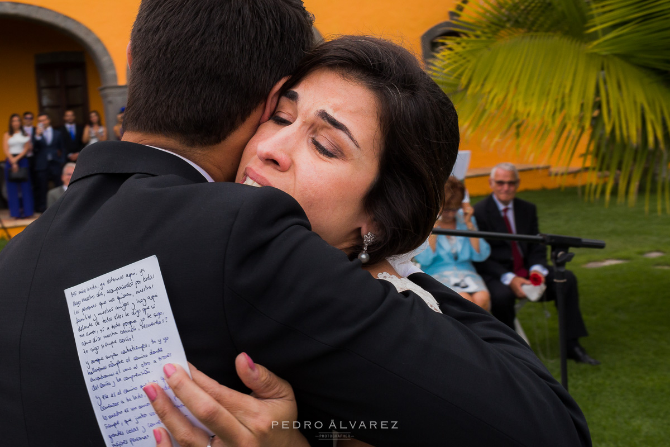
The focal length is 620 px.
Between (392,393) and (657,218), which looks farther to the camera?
(657,218)

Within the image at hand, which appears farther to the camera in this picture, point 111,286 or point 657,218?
point 657,218

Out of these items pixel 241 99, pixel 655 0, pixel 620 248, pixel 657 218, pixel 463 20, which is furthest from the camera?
pixel 657 218

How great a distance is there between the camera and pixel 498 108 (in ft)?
14.1

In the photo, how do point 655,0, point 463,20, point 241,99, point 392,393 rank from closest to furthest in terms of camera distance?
point 392,393, point 241,99, point 655,0, point 463,20

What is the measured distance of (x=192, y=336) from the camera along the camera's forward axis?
3.37 feet

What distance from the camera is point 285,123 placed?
143cm

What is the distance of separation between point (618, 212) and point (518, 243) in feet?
24.2

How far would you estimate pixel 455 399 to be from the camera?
3.40ft

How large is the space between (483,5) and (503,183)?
1739 millimetres

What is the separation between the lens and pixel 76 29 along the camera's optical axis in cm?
1130

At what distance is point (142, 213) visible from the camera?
106cm

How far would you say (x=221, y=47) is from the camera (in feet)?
4.33

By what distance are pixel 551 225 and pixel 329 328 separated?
33.8 feet

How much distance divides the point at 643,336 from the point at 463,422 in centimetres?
544

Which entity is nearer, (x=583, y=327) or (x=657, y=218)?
(x=583, y=327)

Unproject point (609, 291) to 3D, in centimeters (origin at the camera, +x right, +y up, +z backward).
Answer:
(315, -79, -716)

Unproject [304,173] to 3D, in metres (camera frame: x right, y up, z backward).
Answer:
(-0.07, 0.11, -1.33)

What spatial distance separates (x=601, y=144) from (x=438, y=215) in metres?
3.32

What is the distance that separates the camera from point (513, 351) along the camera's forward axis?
1.25 m

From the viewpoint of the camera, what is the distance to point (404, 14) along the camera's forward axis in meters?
13.1

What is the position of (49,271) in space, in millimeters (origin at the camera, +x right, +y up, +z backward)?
(-505, -85, -1104)

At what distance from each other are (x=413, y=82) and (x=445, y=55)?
3.23 meters
